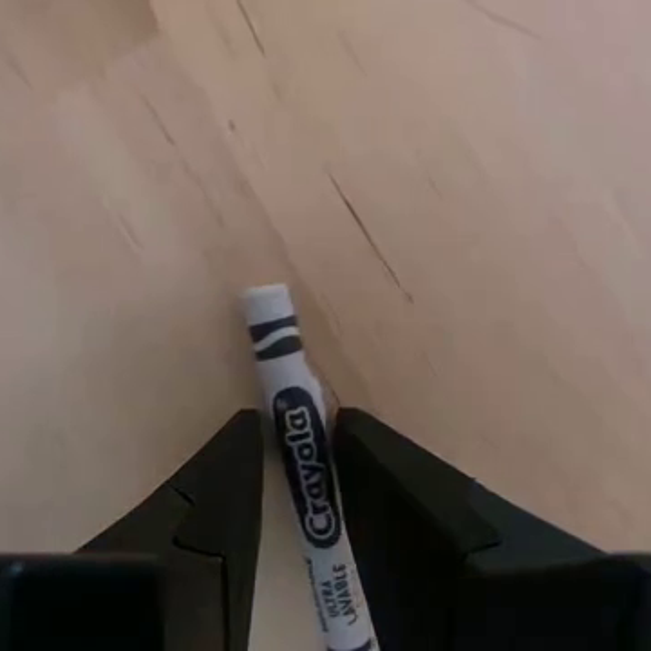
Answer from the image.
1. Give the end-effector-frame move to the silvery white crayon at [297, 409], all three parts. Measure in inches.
0.1 inches left; 0.3 inches up; 0.3 inches back.
